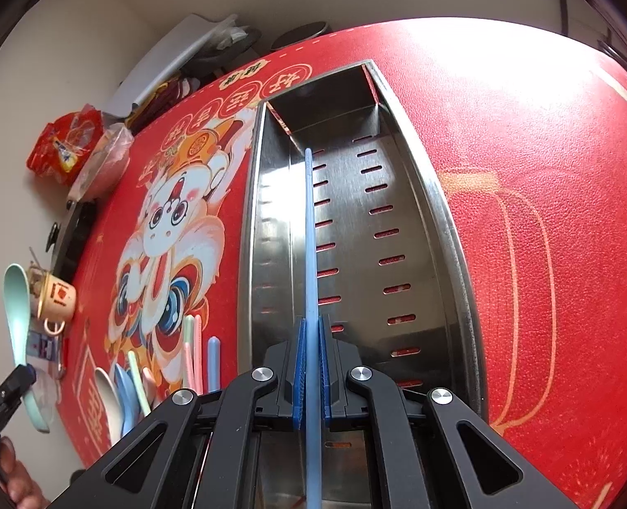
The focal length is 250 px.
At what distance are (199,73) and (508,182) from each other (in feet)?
3.238

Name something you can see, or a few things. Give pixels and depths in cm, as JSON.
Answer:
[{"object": "blue chopstick", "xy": [309, 237], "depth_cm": 14.9}, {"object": "steel utensil tray", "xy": [443, 221], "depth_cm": 8.5}, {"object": "divider", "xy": [327, 122], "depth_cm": 18.9}]

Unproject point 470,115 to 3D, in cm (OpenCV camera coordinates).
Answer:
(11.4, -10.2, 13.9)

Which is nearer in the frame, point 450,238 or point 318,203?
point 450,238

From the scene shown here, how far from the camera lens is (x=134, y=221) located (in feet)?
0.953

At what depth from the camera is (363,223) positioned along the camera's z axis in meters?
0.144

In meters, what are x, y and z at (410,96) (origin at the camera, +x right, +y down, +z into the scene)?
(0.079, -0.129, 0.168)

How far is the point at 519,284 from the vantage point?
3.76 inches

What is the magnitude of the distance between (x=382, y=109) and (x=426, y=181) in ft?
0.365

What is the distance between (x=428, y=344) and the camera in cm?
10.6

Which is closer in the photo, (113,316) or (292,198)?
(292,198)

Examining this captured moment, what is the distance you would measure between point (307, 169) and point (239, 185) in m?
0.067

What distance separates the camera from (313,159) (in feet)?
0.588

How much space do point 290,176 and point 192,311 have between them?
0.125m

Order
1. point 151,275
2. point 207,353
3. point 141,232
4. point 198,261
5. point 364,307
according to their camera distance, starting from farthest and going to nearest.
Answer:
point 141,232, point 151,275, point 198,261, point 207,353, point 364,307

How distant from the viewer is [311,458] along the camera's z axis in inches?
3.34

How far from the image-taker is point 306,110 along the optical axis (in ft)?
0.596

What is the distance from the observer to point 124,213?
12.81 inches
